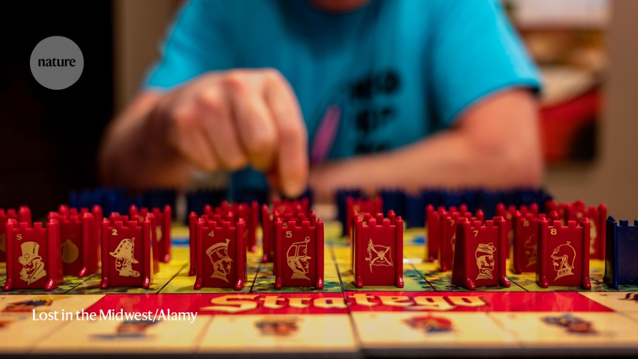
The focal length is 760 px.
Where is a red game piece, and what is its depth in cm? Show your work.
Position in the image: (299, 253)
Edge pixels: (298, 286), (300, 213)
Apparent size = √((300 − 298)² + (286 − 213)²) = 73 px
True size ≈ 3.1 cm
Distance from the camera = focal length × true size ÷ apparent size = 760 × 3.1 ÷ 73 = 32.3 cm
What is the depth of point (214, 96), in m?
0.420
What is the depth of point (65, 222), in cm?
34.3
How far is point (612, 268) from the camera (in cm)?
32.4
